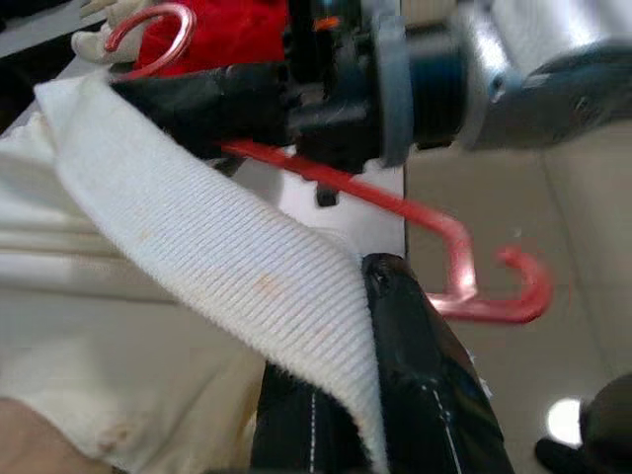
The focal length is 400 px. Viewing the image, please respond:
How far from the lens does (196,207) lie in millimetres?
70

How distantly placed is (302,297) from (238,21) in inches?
20.16

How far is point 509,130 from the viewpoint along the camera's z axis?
0.150m

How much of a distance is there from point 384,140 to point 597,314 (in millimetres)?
924

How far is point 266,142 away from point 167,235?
0.097m

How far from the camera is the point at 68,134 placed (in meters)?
0.094

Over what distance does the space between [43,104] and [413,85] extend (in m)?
0.117

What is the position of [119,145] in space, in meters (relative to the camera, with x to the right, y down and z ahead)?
(-0.041, -0.020, 0.083)

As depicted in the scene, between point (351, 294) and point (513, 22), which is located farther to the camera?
point (513, 22)

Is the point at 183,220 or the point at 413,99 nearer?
the point at 183,220

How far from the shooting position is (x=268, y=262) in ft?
0.208

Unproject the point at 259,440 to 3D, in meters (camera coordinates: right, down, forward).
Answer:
(-0.008, 0.029, 0.057)

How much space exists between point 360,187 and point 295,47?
0.059 meters

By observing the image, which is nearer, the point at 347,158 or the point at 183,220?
the point at 183,220

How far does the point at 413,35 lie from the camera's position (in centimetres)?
14.6

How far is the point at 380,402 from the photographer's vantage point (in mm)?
58

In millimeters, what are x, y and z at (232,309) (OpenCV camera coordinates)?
(-13, 10, 60)

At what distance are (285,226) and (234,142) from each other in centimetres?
9.4

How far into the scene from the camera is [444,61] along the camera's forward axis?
142 mm

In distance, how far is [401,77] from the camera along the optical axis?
0.140 meters

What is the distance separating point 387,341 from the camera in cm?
6.2
